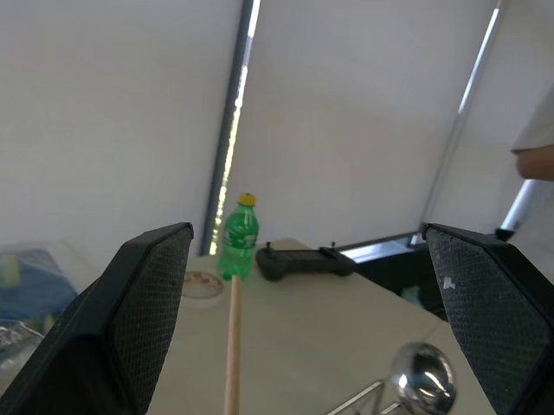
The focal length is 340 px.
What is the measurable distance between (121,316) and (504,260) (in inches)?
3.04

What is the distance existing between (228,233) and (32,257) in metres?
0.29

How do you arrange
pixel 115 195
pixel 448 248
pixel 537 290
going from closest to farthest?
pixel 537 290 → pixel 448 248 → pixel 115 195

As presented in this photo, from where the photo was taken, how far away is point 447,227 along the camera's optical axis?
96mm

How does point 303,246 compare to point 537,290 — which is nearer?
point 537,290

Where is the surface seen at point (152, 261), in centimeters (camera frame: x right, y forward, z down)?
(-2.7, 7.4, 1.2)

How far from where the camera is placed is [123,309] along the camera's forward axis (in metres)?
0.06

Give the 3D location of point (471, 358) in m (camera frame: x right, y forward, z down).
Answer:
(0.046, 0.081, 0.036)

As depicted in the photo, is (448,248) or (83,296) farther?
(448,248)

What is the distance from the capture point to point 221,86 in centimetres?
84.7

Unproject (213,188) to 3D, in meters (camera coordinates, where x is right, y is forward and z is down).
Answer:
(-0.179, 0.950, -0.055)

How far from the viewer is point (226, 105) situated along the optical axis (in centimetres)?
87.9

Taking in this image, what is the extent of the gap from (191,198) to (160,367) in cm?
85.1

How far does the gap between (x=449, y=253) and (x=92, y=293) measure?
0.279ft

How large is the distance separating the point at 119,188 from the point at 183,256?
72.6 centimetres

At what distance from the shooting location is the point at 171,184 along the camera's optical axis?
0.84 m

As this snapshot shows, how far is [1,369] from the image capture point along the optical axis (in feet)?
1.00

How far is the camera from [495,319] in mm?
71

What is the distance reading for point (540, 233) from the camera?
838 millimetres

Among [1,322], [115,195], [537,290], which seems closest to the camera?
[537,290]

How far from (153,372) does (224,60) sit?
859 mm

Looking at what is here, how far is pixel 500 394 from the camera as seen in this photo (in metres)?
0.07

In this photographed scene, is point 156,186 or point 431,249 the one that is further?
point 156,186
